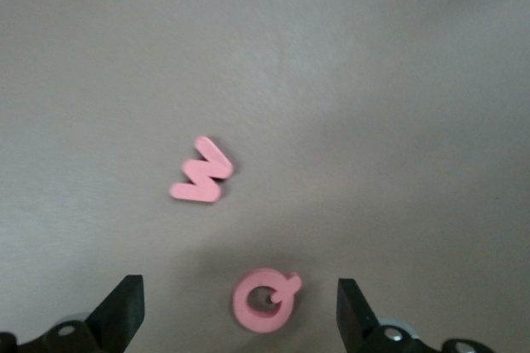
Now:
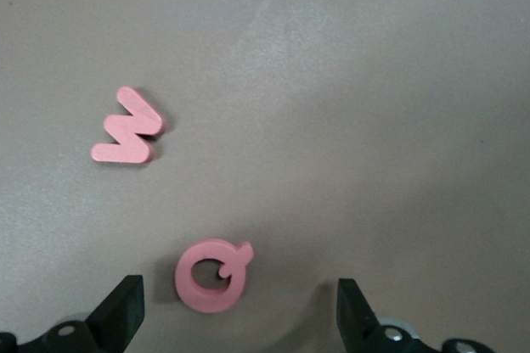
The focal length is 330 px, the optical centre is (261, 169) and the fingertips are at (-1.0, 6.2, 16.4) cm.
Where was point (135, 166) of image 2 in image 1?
[207, 204]
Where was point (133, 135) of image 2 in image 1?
[207, 177]
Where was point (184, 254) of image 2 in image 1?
[242, 281]
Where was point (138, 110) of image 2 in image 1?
[213, 157]
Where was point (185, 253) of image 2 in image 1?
[243, 280]
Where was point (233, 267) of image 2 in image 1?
[284, 295]
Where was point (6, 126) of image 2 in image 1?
[103, 166]
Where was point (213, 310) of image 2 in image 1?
[265, 330]
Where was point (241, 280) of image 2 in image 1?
[290, 306]
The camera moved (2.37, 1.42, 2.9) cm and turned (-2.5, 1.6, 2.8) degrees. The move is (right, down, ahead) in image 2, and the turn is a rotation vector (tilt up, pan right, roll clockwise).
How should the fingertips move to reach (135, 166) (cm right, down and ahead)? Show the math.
Same point in image 1: (207, 204)
Lens distortion: small
With the camera's turn undone = (207, 204) rotated by (2.5, -1.6, -2.8) degrees = (199, 192)
Shift in x = 199 - 135 = 64 px
Pixels from centre = 199 - 261 = -62 px
Depth = (focal length * move right - pixels from centre * move ahead) / shift = (330 * 2.37 - (-62) * 2.9) / 64 = (782.1 - (-179.8)) / 64 = 961.9 / 64 = 15.0 cm
Right of the camera = (x - centre x) * depth / focal length = (135 - 261) * 15.0 / 330 = -5.7 cm
Down from the camera = (y - centre y) * depth / focal length = (166 - 169) * 15.0 / 330 = -0.1 cm
From the fingertips = (right, down, depth) - fingertips = (-5.7, -0.1, 15.0) - (-1.0, 6.2, 16.4) = (-4.7, -6.3, -1.4) cm
Would closing now pinch that exact spot? no
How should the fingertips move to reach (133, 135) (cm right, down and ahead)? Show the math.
Same point in image 1: (207, 177)
Lens distortion: small
With the camera's turn undone = (207, 177) rotated by (2.5, -1.6, -2.8) degrees = (198, 165)
Shift in x = 198 - 133 = 65 px
Pixels from centre = 198 - 261 = -63 px
Depth = (focal length * move right - pixels from centre * move ahead) / shift = (330 * 2.37 - (-63) * 2.9) / 65 = (782.1 - (-182.7)) / 65 = 964.8 / 65 = 14.8 cm
Right of the camera = (x - centre x) * depth / focal length = (133 - 261) * 14.8 / 330 = -5.7 cm
Down from the camera = (y - centre y) * depth / focal length = (135 - 169) * 14.8 / 330 = -1.5 cm
From the fingertips = (right, down, depth) - fingertips = (-5.7, -1.5, 14.8) - (-1.0, 6.2, 16.4) = (-4.7, -7.7, -1.6) cm
Would closing now pinch that exact spot? no
